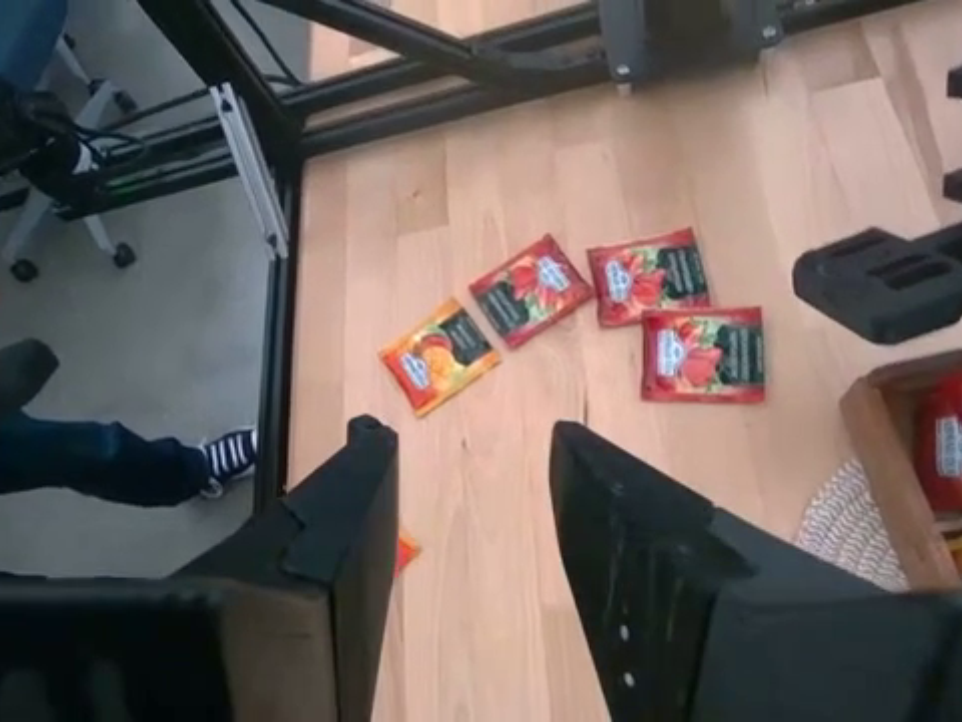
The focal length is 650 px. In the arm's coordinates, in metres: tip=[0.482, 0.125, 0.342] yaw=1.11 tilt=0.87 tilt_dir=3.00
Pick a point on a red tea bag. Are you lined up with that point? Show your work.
Red tea bag: pixel (702, 343)
Going straight down, the gripper lands at: (624, 618)
Gap right in the picture ≈ 0.074 m
Gap up in the picture ≈ 0.172 m
Picture right, in the arm's axes = (cos(yaw), sin(yaw)) = (cos(1.11), sin(1.11)) = (0.445, 0.896)
Picture up, in the arm's axes = (-sin(yaw), cos(yaw)) = (-0.896, 0.445)
Move = gap right × picture right + gap up × picture up = 0.074 × (0.445, 0.896) + 0.172 × (-0.896, 0.445) = (-0.121, 0.143) m
Goal = tip + move = (0.482, 0.125) + (-0.121, 0.143) = (0.361, 0.268) m
Distance to move = √((-0.121)² + 0.143²) = 0.187 m
Lined up (within 0.02 m)? 0.187 ≥ 0.02, so no
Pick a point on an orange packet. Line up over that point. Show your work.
Orange packet: pixel (439, 357)
Going straight down, the gripper lands at: (624, 618)
Gap right in the picture ≈ -0.111 m
Gap up in the picture ≈ 0.190 m
Picture right, in the arm's axes = (cos(yaw), sin(yaw)) = (cos(1.11), sin(1.11)) = (0.445, 0.896)
Picture up, in the arm's axes = (-sin(yaw), cos(yaw)) = (-0.896, 0.445)
Move = gap right × picture right + gap up × picture up = -0.111 × (0.445, 0.896) + 0.190 × (-0.896, 0.445) = (-0.220, -0.015) m
Goal = tip + move = (0.482, 0.125) + (-0.220, -0.015) = (0.262, 0.110) m
Distance to move = √((-0.220)² + (-0.015)²) = 0.221 m
Lined up before the move (within 0.02 m)? 0.221 ≥ 0.02, so no
